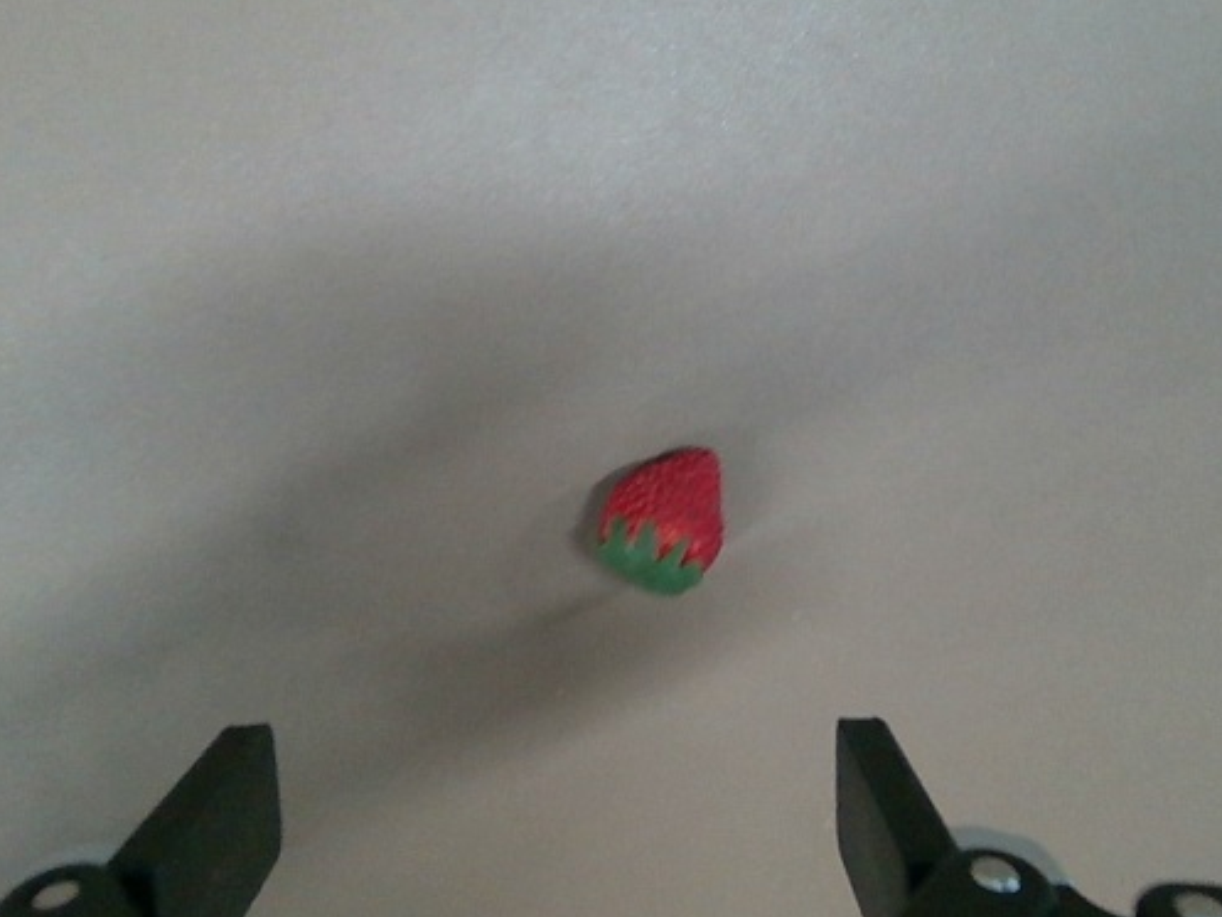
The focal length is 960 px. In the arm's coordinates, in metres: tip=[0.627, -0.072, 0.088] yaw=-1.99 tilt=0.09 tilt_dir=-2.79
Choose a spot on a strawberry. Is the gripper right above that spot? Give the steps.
Strawberry: pixel (660, 527)
Spot straight below the gripper: (554, 546)
Gap right in the image ≈ 0.026 m
Gap up in the image ≈ 0.013 m
Image right, in the arm's axes = (cos(yaw), sin(yaw)) = (cos(-1.99), sin(-1.99)) = (-0.407, -0.913)
Image up, in the arm's axes = (-sin(yaw), cos(yaw)) = (0.913, -0.407)
Move = gap right × image right + gap up × image up = 0.026 × (-0.407, -0.913) + 0.013 × (0.913, -0.407) = (0.001, -0.029) m
Target = tip + move = (0.627, -0.072) + (0.001, -0.029) = (0.628, -0.101) m
Distance to move = √(0.001² + (-0.029)²) = 0.029 m
Lined up (within 0.02 m)? 0.029 ≥ 0.02, so no
